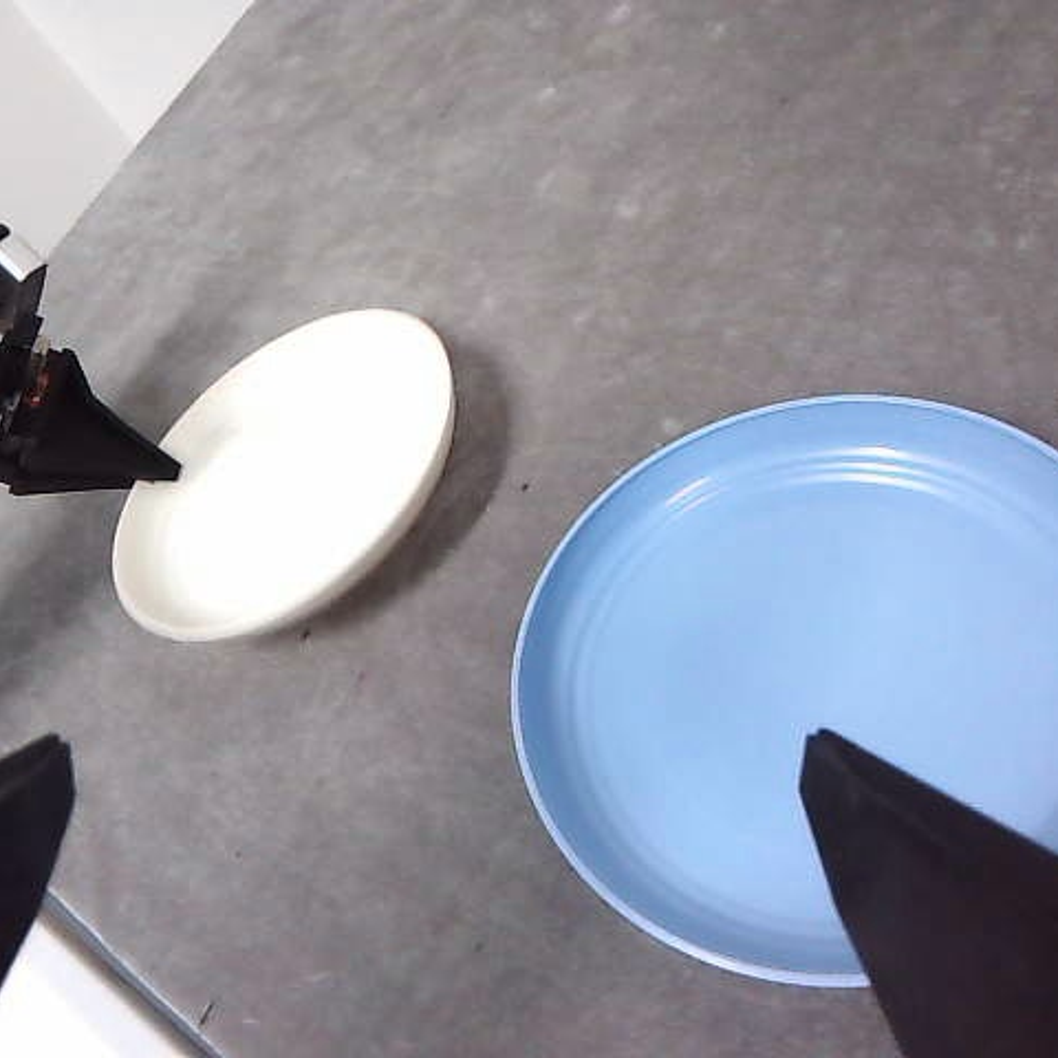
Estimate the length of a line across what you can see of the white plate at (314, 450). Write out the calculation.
Real span ≈ 19.4 cm
Edge pixels: (135, 621), (440, 340)
Span in pixels = √((440 - 135)² + (621 - 340)²) = 415 px
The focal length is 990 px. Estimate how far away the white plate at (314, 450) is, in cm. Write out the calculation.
Depth = focal length · real span / span in pixels = 990 · 19.4 / 415 = 46.3 cm
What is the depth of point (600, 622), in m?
0.373
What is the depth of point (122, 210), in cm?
78.4
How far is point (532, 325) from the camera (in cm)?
49.1
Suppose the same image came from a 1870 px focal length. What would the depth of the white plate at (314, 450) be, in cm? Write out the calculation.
Depth = focal length · real span / span in pixels = 1870 · 19.4 / 415 = 87.4 cm
